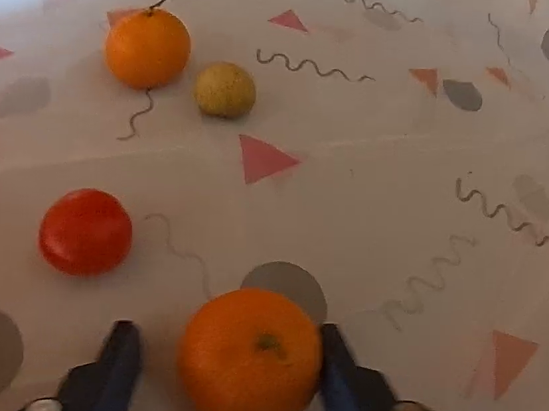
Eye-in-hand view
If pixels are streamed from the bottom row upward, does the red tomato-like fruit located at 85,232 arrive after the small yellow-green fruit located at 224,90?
no
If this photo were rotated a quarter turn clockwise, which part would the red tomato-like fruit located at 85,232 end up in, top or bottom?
top
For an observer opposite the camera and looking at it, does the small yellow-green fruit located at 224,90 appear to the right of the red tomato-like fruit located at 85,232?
no
